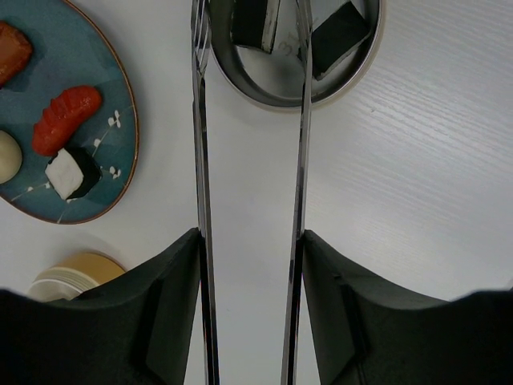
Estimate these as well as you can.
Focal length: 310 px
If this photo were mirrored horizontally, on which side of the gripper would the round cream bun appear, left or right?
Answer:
Right.
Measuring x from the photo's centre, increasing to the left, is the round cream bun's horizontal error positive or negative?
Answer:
Positive.
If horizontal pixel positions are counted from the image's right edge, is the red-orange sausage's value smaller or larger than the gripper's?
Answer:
Larger.
